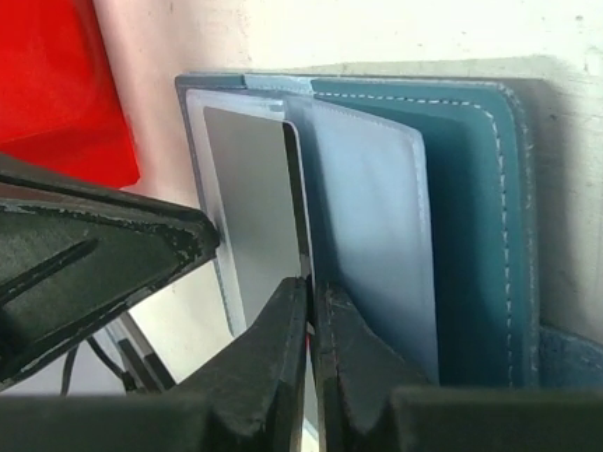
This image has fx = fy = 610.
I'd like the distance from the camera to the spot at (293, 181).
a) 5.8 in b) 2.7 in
a) 5.8 in
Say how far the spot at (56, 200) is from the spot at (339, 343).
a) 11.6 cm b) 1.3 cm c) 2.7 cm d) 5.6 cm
a) 11.6 cm
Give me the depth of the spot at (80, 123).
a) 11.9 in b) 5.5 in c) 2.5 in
a) 11.9 in
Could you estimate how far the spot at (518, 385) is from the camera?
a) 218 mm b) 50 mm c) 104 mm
c) 104 mm
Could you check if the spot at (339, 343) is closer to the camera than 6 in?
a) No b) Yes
b) Yes
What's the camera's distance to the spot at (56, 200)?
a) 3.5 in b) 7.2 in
b) 7.2 in
